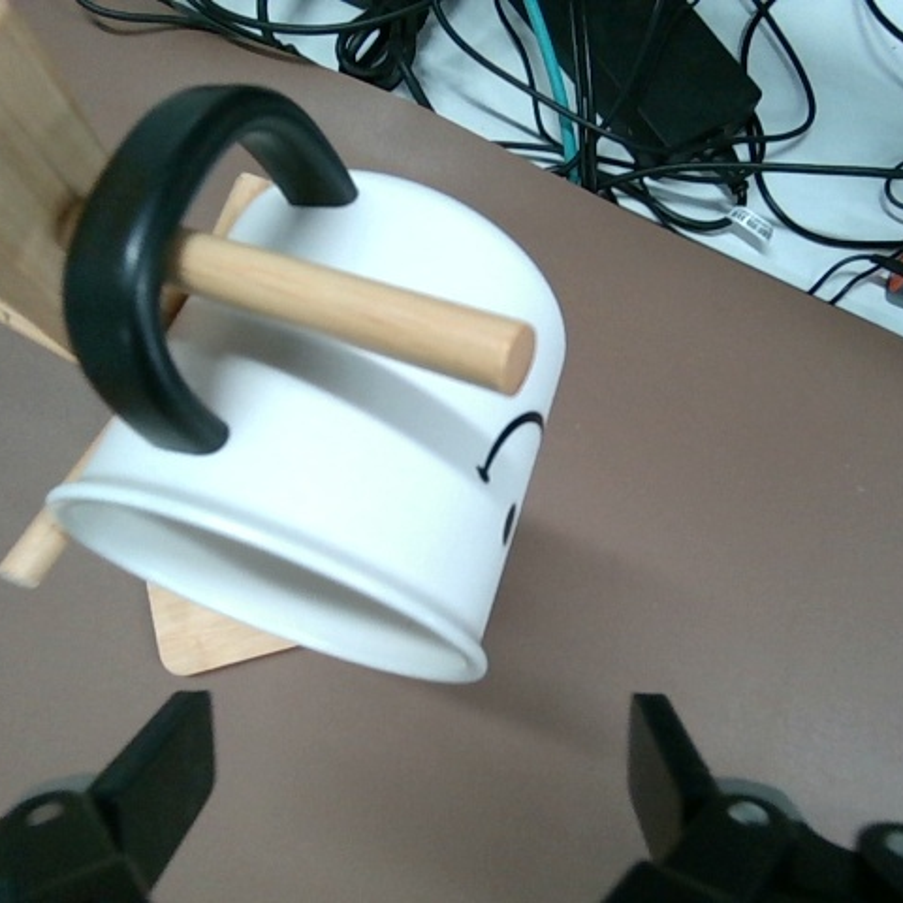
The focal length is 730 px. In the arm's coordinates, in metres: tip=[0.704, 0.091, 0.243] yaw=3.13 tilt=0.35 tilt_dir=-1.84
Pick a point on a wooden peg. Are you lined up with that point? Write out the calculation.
Wooden peg: at (347, 309)
Going straight down, the gripper lands at: (409, 685)
Error right in the picture ≈ -0.012 m
Error up in the picture ≈ 0.063 m
Picture right, in the arm's axes = (cos(yaw), sin(yaw)) = (cos(3.13), sin(3.13)) = (-1.000, 0.012)
Picture up, in the arm's axes = (-sin(yaw), cos(yaw)) = (-0.012, -1.000)
Move = error right × picture right + error up × picture up = -0.012 × (-1.000, 0.012) + 0.063 × (-0.012, -1.000) = (0.011, -0.063) m
Goal = tip + move = (0.704, 0.091) + (0.011, -0.063) = (0.715, 0.028) m
Length of the move = √(0.011² + (-0.063)²) = 0.064 m
Lined up (within 0.02 m)? 0.064 ≥ 0.02, so no
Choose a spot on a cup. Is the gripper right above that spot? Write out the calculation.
Cup: at (347, 508)
Going straight down, the gripper lands at: (409, 685)
Error right in the picture ≈ -0.013 m
Error up in the picture ≈ 0.042 m
Picture right, in the arm's axes = (cos(yaw), sin(yaw)) = (cos(3.13), sin(3.13)) = (-1.000, 0.012)
Picture up, in the arm's axes = (-sin(yaw), cos(yaw)) = (-0.012, -1.000)
Move = error right × picture right + error up × picture up = -0.013 × (-1.000, 0.012) + 0.042 × (-0.012, -1.000) = (0.012, -0.042) m
Goal = tip + move = (0.704, 0.091) + (0.012, -0.042) = (0.716, 0.049) m
Length of the move = √(0.012² + (-0.042)²) = 0.044 m
Lined up (within 0.02 m)? 0.044 ≥ 0.02, so no
